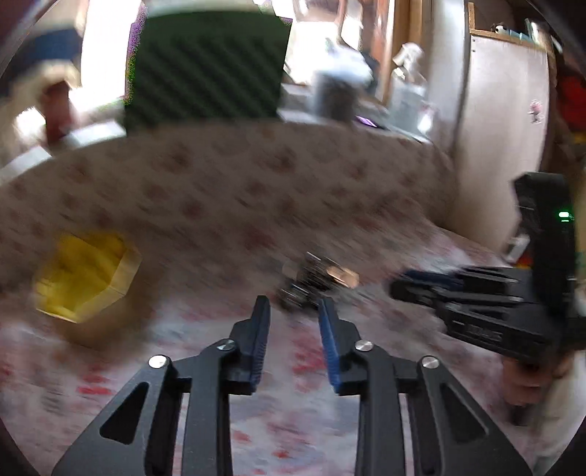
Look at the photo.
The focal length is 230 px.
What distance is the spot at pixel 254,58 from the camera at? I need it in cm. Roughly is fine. Estimated at 16 cm.
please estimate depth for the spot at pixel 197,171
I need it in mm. Its depth is about 239 mm.
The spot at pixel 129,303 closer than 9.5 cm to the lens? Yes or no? no
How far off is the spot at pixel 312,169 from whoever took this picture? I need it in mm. Its depth is about 299 mm.
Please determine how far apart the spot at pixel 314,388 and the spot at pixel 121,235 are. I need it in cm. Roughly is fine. I'd say 23 cm.
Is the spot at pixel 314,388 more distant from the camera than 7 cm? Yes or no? yes
